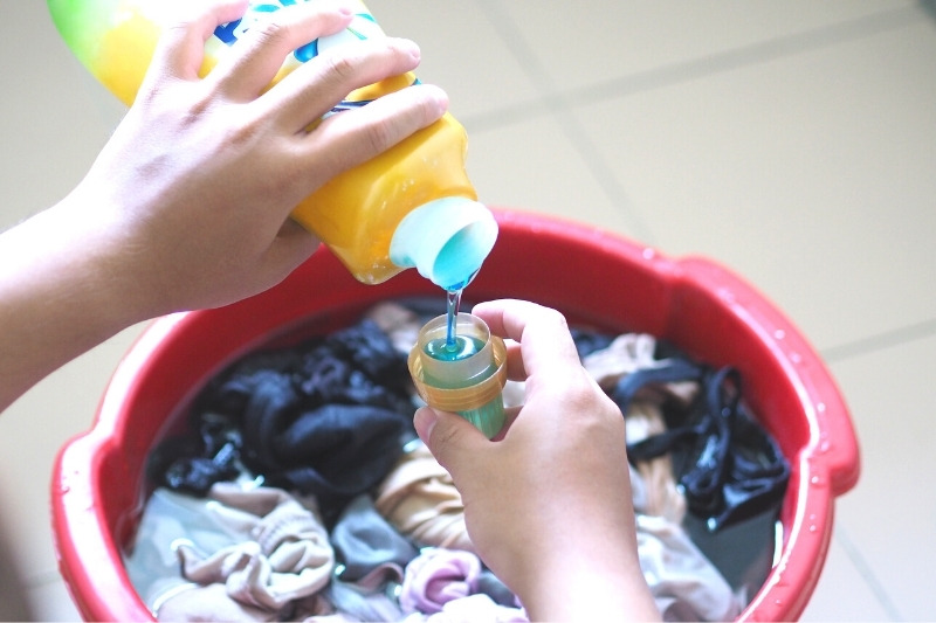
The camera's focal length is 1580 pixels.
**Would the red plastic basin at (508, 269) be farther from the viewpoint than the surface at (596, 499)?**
yes

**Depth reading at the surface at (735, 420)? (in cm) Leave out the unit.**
94.8

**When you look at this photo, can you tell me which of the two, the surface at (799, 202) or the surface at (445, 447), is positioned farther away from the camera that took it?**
surface at (799, 202)

